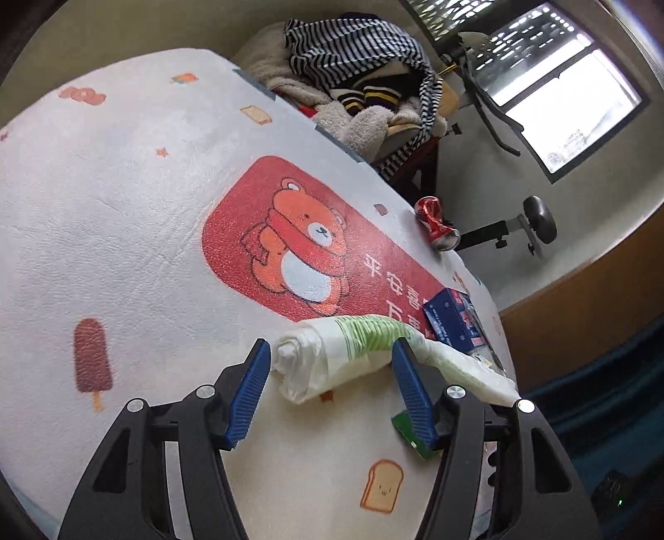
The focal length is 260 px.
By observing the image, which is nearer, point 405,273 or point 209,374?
point 209,374

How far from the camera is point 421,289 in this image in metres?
0.321

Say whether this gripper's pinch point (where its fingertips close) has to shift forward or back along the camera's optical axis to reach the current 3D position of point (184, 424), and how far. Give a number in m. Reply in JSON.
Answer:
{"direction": "back", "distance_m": 0.073}

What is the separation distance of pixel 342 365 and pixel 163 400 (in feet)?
0.304

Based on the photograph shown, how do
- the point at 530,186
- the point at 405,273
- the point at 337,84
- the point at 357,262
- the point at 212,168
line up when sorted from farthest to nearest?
the point at 530,186 > the point at 337,84 > the point at 405,273 > the point at 357,262 > the point at 212,168

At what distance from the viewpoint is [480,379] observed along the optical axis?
0.161 metres

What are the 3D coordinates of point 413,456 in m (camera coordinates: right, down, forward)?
(0.072, 0.155, 0.172)

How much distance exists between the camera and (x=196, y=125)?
0.632 ft

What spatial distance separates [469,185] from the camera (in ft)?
3.601

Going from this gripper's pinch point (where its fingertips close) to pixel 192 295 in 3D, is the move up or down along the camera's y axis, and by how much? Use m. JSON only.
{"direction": "up", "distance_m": 0.024}

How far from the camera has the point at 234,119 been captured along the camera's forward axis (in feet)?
0.779

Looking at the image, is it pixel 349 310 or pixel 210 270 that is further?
pixel 349 310

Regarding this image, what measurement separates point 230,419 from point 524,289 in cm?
119.9

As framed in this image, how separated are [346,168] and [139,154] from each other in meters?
0.288

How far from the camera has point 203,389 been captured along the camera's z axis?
0.074 metres

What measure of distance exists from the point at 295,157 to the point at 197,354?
245mm

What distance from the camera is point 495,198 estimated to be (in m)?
1.028

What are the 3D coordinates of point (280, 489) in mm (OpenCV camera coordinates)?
(-27, 117, 102)

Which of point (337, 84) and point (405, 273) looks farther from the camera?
point (337, 84)

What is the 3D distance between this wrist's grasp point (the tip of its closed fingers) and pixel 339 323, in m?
0.012

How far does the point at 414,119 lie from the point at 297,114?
32.9cm

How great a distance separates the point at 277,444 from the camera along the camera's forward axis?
11.8 centimetres

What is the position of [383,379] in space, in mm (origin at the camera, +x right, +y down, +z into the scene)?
(44, 85, 196)

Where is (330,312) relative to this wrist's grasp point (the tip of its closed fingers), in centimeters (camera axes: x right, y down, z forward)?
(0.0, -0.7, 6.5)

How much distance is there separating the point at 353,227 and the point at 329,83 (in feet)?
1.844

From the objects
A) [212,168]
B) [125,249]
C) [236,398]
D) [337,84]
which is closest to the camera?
[236,398]

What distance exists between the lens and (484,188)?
1055mm
